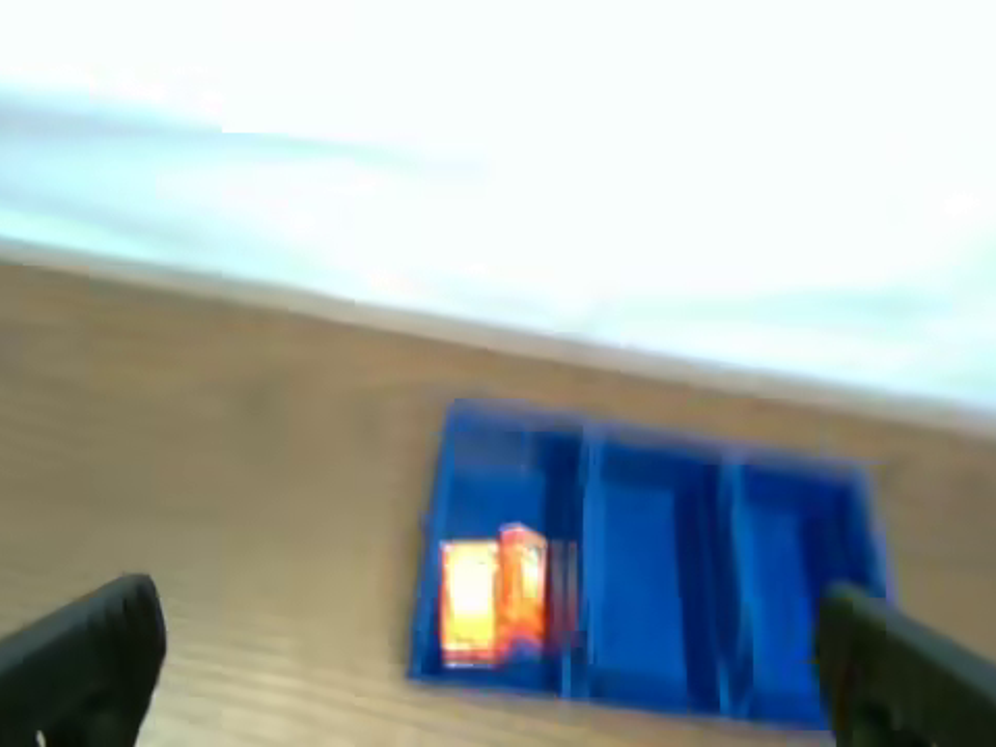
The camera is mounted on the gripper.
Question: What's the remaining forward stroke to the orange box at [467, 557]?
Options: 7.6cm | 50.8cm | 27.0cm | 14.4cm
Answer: 27.0cm

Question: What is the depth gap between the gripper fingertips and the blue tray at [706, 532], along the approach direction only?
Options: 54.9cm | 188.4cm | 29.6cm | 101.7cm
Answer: 29.6cm

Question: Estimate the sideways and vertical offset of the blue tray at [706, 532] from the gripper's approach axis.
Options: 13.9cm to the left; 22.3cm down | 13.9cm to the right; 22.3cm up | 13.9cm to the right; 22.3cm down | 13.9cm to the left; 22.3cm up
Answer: 13.9cm to the right; 22.3cm down

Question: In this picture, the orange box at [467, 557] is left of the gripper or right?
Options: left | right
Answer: left

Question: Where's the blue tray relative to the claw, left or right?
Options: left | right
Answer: right

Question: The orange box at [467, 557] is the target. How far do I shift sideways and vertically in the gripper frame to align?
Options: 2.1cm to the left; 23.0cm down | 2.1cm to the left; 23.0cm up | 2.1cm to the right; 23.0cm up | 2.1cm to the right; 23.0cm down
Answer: 2.1cm to the left; 23.0cm down

